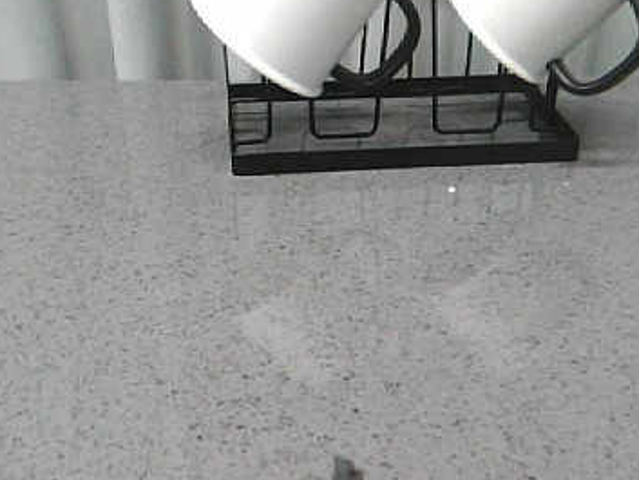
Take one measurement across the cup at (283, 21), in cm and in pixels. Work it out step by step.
Physical span ≈ 12.9 cm
Opposite edges: (205, 21), (419, 21)
Span in pixels = 419 − 205 = 214 px
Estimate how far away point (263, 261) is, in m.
0.47
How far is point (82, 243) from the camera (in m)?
0.49
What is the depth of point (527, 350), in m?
0.41
